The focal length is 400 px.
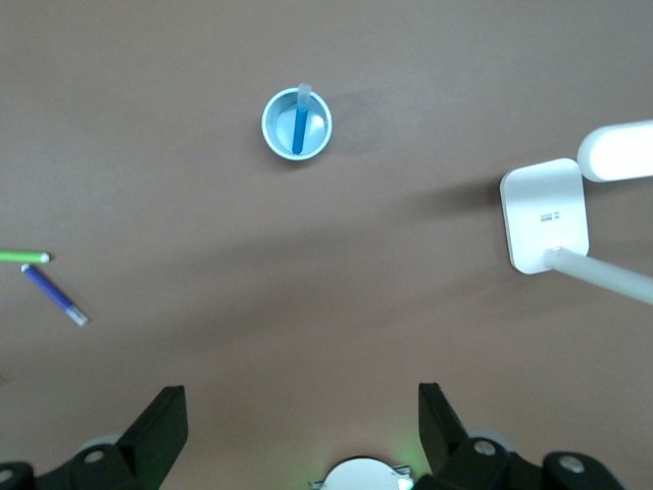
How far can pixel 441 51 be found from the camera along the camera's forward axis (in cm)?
57.3

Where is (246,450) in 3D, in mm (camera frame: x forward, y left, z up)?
(719, 151, -374)

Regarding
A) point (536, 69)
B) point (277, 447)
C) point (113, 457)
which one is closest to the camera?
point (113, 457)

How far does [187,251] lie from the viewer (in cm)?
64.3

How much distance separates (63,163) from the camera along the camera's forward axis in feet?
2.028

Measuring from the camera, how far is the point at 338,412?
2.291ft

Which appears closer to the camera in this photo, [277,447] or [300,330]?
[300,330]

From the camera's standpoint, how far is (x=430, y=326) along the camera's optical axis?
661 mm

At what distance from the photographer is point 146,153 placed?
61.2 cm

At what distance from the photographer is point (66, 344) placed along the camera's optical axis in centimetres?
68.2

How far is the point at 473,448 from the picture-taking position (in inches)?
4.08

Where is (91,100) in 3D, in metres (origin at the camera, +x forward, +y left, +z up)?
(0.597, 0.363, 0.223)

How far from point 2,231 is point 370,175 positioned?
0.608 meters

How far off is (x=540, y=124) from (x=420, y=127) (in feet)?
0.590

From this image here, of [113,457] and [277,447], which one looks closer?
[113,457]

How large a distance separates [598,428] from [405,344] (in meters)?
0.382

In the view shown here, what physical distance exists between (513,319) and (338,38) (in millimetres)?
523

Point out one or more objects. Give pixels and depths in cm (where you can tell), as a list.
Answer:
- marker [298, 127]: 54.7 cm
- cup [278, 138]
